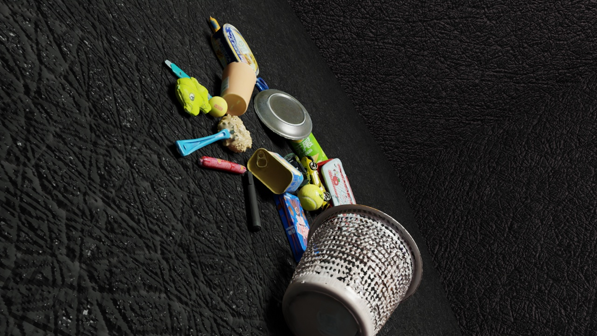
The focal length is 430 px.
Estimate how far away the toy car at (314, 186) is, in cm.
111.4
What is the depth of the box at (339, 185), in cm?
114.8
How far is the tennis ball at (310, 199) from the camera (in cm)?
104.6
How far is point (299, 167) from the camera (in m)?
1.066
